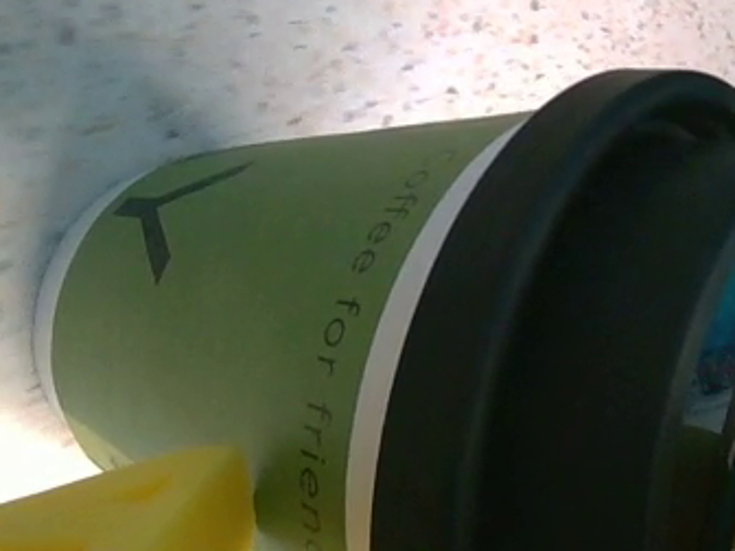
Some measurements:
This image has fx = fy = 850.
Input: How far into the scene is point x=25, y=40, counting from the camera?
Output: 15.0 centimeters
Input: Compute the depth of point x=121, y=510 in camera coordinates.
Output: 8.1 centimeters
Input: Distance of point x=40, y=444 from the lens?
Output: 16.3 centimeters
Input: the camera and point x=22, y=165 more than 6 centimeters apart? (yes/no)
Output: yes
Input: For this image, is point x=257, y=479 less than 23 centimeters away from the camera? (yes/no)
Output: yes
